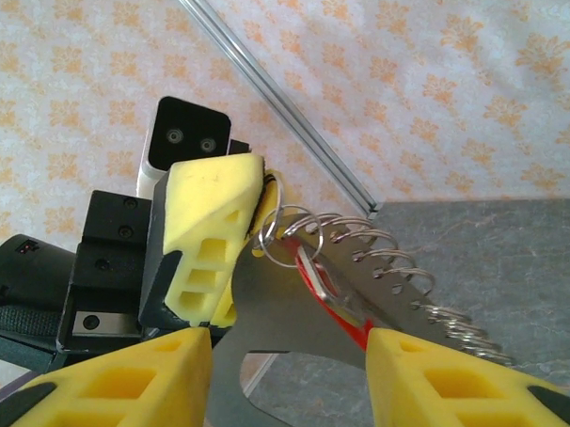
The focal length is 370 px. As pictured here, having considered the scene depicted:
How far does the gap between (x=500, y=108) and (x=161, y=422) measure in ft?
1.84

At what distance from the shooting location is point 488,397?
6.5 cm

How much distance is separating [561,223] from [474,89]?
0.22m

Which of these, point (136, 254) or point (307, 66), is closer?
point (136, 254)

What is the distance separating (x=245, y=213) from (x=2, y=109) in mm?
695

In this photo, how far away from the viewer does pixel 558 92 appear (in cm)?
42.5

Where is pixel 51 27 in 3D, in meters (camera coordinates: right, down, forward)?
(-0.408, -0.324, 0.634)

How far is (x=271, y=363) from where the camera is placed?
729mm

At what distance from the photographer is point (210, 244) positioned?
12.1cm

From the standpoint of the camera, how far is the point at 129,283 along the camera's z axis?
159mm

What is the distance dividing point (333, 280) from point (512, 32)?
43.7cm

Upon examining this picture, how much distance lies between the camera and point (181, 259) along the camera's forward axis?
119 mm

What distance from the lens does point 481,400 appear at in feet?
0.20

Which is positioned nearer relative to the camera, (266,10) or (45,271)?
(45,271)

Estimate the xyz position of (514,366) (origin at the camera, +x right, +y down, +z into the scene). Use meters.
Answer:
(0.260, 0.173, 0.413)

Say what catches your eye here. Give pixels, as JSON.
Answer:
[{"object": "keyring", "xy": [296, 251]}, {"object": "red-headed key", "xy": [334, 299]}]

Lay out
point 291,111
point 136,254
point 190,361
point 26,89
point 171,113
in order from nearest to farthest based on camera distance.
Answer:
point 190,361
point 136,254
point 171,113
point 26,89
point 291,111

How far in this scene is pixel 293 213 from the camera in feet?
0.41
